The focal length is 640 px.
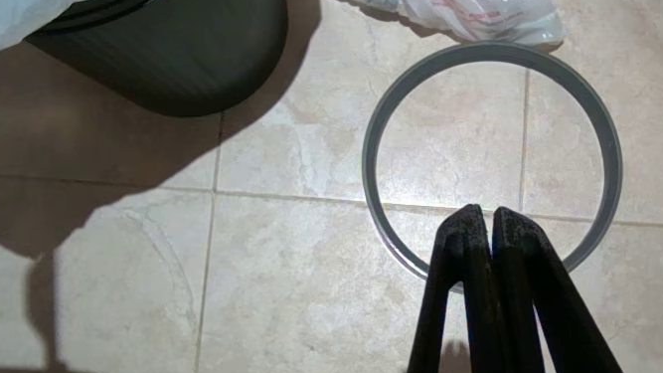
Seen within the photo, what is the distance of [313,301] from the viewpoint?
631 mm

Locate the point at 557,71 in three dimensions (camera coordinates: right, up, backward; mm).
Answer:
(226, 118, -628)

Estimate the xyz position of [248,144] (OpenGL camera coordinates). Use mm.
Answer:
(-80, 42, -669)

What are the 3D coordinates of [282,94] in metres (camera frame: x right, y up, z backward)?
(-0.046, 0.092, -0.672)

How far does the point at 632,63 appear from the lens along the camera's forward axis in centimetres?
61.8

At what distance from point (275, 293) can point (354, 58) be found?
0.249 m

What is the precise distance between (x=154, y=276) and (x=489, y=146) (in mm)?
354

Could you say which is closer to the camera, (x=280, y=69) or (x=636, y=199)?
(x=636, y=199)

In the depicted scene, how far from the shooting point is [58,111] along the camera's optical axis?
701mm

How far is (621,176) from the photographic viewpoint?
0.599 metres

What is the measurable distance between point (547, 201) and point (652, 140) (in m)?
0.123

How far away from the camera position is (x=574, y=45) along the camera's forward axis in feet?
2.065

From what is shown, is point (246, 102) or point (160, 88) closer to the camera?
point (160, 88)

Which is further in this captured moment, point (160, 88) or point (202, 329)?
point (202, 329)

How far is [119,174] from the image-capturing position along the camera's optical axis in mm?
682

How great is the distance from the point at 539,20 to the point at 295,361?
0.403 m

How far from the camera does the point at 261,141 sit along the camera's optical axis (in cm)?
66.8

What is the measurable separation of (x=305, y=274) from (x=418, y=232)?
0.119 metres

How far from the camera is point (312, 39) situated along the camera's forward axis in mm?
677

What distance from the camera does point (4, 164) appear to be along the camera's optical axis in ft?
2.297

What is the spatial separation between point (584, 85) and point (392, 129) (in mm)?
198
